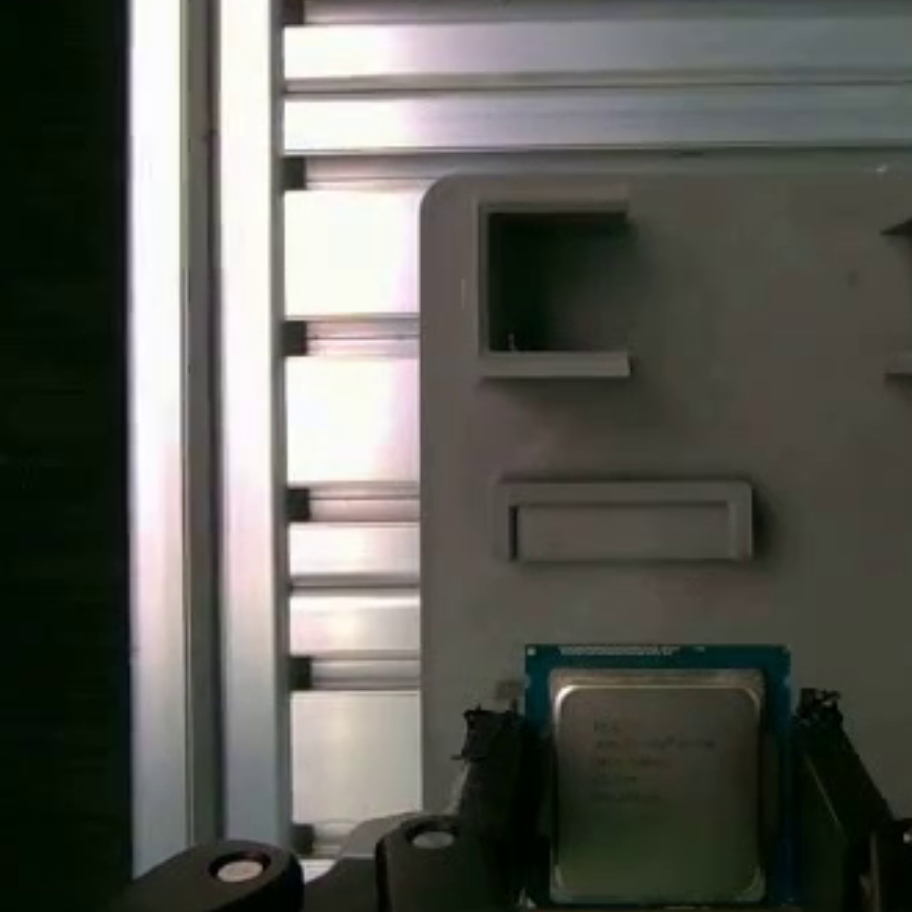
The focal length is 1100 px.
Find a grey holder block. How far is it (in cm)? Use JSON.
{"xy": [548, 520], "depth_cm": 24.5}
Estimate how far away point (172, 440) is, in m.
0.260
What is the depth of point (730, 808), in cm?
14.4
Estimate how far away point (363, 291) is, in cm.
26.3
